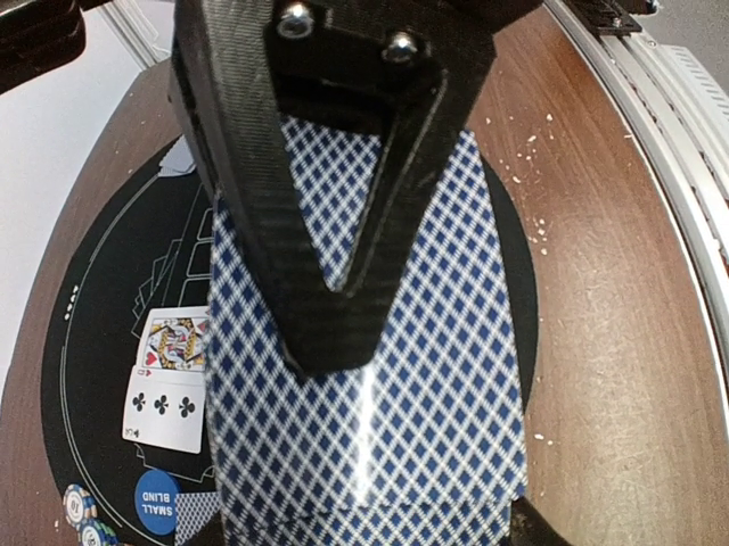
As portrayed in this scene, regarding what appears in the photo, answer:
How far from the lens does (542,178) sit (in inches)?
9.97

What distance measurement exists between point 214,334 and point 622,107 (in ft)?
1.177

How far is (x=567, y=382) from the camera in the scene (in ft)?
0.631

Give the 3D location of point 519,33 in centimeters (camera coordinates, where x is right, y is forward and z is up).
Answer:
(15.9, 33.9, 27.6)

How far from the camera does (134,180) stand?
0.387 m

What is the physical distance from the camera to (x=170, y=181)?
0.361 metres

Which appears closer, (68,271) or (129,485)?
(129,485)

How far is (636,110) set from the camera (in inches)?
10.22

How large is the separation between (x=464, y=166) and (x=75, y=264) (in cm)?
46.1

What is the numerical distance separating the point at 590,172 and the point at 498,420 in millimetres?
251

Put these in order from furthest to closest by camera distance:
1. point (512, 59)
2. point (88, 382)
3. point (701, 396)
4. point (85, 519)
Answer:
point (512, 59) → point (88, 382) → point (85, 519) → point (701, 396)

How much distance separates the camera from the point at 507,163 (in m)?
0.266

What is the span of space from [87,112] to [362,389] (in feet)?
2.356

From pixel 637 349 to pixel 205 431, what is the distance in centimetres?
27.9

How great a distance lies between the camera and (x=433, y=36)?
65mm

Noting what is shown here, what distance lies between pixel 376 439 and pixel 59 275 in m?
0.492

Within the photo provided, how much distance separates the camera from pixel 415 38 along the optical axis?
0.064m

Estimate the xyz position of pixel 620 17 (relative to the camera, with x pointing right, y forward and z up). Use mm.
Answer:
(284, 307, 309)

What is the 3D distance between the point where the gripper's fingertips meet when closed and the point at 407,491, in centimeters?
3.7

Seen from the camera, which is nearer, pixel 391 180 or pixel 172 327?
pixel 391 180

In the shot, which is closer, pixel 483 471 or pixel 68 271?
pixel 483 471

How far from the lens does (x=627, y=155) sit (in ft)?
0.800

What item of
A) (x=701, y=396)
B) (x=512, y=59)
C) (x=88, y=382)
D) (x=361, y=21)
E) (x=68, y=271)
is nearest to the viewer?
(x=361, y=21)

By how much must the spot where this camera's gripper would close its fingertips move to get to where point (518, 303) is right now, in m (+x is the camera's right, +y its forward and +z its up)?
(0.084, 0.124, 0.042)

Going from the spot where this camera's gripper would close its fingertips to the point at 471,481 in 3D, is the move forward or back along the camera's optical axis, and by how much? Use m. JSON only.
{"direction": "back", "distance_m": 0.032}

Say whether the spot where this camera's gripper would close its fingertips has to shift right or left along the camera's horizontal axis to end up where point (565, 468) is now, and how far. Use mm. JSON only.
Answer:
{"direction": "right", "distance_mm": 101}

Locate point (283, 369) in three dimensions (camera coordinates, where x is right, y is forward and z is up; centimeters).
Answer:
(-1.6, 6.3, -1.5)
